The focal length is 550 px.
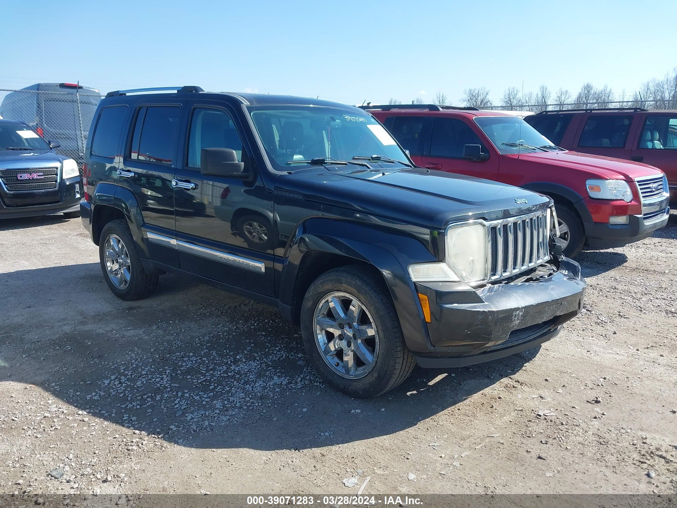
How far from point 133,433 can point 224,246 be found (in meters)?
1.64

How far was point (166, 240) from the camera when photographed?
5016 mm

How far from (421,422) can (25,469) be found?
229 centimetres

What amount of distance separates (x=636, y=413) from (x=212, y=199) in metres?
3.41

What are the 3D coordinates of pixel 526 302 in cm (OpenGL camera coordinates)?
(116, -30, -340)

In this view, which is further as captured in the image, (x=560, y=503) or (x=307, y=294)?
(x=307, y=294)

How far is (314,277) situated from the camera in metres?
4.05

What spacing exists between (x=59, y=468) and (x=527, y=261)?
125 inches

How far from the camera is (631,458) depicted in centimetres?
305

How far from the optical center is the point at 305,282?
4031 mm

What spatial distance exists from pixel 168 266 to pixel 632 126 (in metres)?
8.61

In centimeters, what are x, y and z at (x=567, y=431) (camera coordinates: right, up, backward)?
(139, -107, -333)

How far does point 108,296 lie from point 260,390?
291 centimetres

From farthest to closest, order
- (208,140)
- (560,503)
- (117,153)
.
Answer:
(117,153), (208,140), (560,503)

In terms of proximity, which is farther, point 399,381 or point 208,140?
point 208,140

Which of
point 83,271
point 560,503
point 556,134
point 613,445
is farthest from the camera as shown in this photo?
point 556,134

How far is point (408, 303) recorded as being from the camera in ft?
10.7

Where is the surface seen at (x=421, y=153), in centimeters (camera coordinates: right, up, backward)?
(126, 152, -830)

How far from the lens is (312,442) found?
10.6 feet

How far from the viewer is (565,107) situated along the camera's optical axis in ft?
73.4

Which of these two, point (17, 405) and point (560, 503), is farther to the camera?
point (17, 405)

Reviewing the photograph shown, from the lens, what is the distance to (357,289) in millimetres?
3473

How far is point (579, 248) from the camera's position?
7.00 metres
